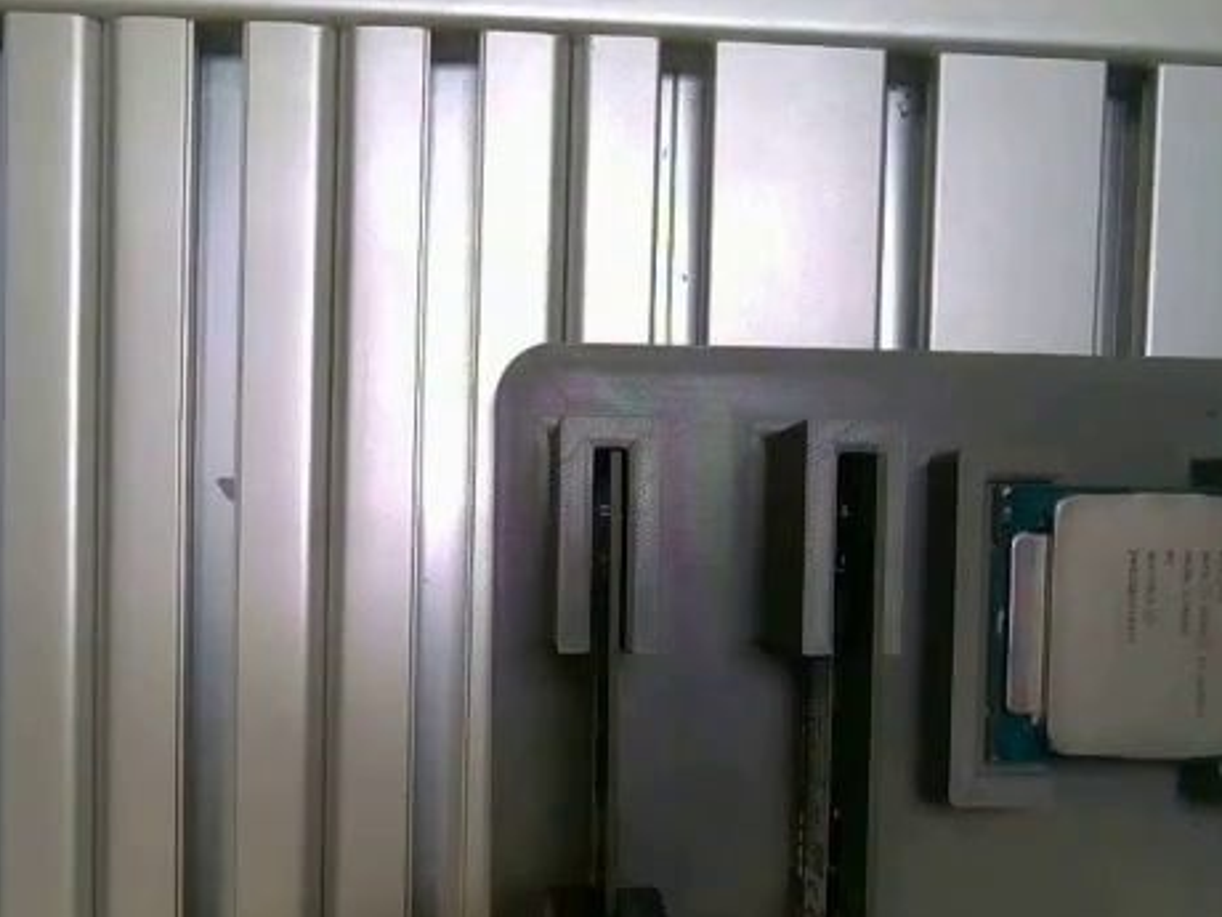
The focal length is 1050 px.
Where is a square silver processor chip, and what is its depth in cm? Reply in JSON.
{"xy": [1159, 636], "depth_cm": 16.5}
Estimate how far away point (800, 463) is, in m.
0.15
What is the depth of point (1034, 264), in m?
0.18
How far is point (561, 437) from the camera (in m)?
0.15
